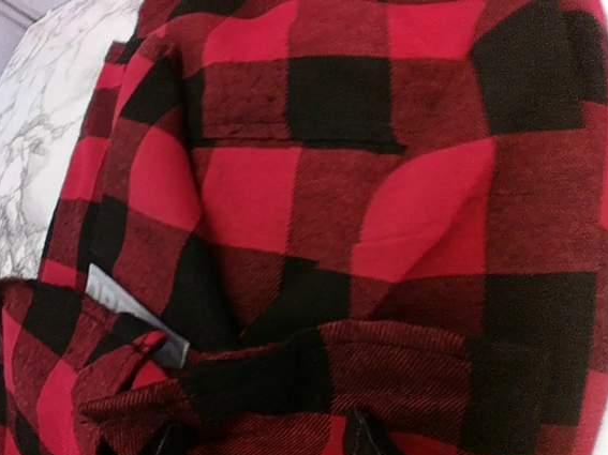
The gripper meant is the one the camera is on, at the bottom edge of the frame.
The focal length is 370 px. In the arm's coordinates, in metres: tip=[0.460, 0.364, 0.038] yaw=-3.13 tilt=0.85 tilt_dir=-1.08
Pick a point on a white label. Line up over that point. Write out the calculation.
White label: pixel (104, 289)
Where the gripper would land: (268, 439)
Gap right in the image ≈ -0.079 m
Gap up in the image ≈ 0.051 m
Image right, in the arm's axes = (cos(yaw), sin(yaw)) = (cos(-3.13), sin(-3.13)) = (-1.000, -0.012)
Image up, in the arm's axes = (-sin(yaw), cos(yaw)) = (0.012, -1.000)
Move = gap right × image right + gap up × image up = -0.079 × (-1.000, -0.012) + 0.051 × (0.012, -1.000) = (0.080, -0.050) m
Goal = tip + move = (0.460, 0.364) + (0.080, -0.050) = (0.540, 0.314) m
Length of the move = √(0.080² + (-0.050)²) = 0.094 m
Lined up to begin with (within 0.02 m)? 0.094 ≥ 0.02, so no
